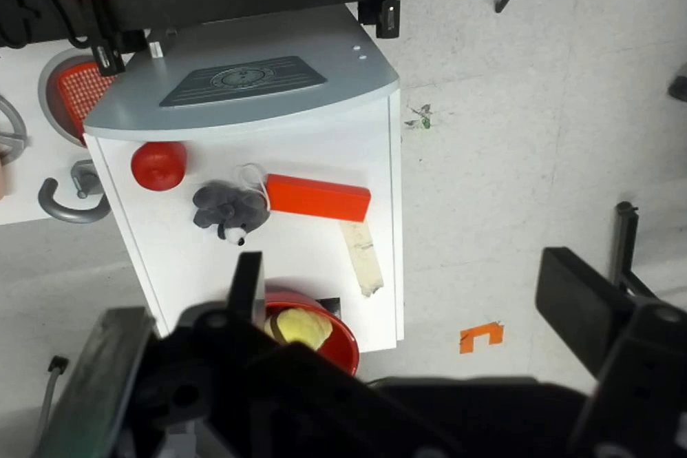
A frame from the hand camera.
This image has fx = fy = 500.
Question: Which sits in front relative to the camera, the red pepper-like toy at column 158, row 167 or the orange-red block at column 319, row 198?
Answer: The red pepper-like toy

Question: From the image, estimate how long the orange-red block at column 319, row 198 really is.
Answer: 8.8 cm

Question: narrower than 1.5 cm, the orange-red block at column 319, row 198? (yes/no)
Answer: No

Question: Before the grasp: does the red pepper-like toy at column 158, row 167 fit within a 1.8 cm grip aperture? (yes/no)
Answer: No

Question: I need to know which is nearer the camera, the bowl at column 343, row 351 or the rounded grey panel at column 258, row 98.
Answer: The rounded grey panel

